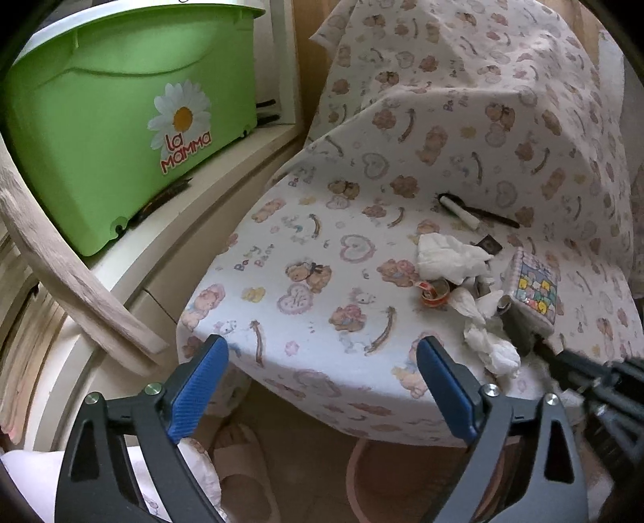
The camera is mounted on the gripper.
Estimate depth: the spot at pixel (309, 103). 16.8 inches.
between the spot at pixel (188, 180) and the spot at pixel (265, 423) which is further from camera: The spot at pixel (265, 423) is farther.
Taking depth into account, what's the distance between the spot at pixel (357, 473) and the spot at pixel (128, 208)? Roughly 17.6 inches.
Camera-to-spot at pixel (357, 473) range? I'd estimate 9.7 inches.
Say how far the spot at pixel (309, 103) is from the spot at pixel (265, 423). Estimated: 27.6 inches.
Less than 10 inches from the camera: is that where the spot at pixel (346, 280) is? yes
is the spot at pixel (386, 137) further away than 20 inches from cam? no
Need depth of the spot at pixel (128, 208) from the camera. It's roughly 8.8 inches from the lens.
